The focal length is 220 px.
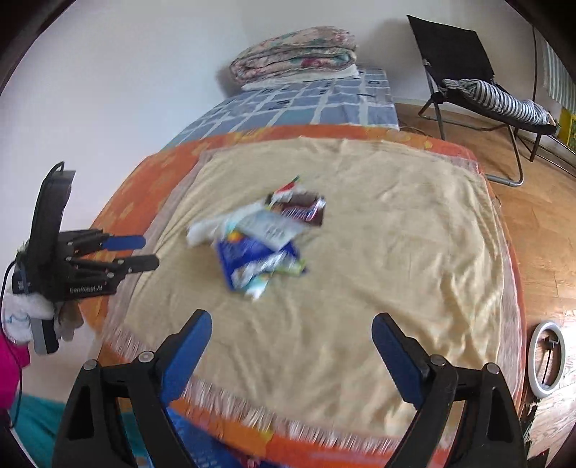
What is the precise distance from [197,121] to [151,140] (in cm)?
29.1

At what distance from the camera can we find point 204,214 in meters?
0.367

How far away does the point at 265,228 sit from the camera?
10.77 inches

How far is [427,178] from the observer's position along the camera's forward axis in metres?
0.313

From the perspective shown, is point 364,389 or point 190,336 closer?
point 190,336

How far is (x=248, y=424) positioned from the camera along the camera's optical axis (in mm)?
181

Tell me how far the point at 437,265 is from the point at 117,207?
2.812ft

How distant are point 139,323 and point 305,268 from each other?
0.271 metres

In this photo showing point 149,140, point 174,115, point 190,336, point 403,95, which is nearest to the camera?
point 190,336

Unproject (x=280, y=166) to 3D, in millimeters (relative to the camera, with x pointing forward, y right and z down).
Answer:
(400, -16, -161)

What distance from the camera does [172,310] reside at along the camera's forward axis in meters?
0.274

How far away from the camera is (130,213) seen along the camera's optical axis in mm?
505

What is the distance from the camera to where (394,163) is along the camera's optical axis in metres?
0.347

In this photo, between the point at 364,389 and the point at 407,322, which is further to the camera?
the point at 407,322

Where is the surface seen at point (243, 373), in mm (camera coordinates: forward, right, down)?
(212, -50, 134)

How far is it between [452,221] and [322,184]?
0.216m

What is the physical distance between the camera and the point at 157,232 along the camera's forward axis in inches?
15.33

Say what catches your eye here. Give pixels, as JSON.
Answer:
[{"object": "black folding chair", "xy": [467, 72]}, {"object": "folded quilt", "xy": [295, 54]}, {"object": "white ring light", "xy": [544, 360]}]
